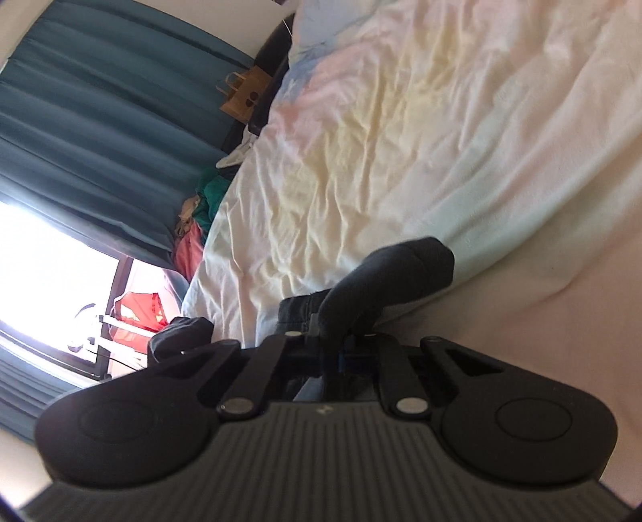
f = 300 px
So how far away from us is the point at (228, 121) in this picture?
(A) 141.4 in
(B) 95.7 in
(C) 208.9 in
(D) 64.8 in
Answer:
(D) 64.8 in
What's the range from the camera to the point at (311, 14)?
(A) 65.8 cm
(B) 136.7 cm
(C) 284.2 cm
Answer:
(A) 65.8 cm
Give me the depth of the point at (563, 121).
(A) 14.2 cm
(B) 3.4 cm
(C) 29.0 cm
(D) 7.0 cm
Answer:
(A) 14.2 cm
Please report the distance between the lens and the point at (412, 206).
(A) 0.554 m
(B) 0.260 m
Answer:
(B) 0.260 m
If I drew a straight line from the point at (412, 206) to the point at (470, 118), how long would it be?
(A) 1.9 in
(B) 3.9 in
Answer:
(B) 3.9 in
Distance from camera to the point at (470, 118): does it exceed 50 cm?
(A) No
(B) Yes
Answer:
(A) No
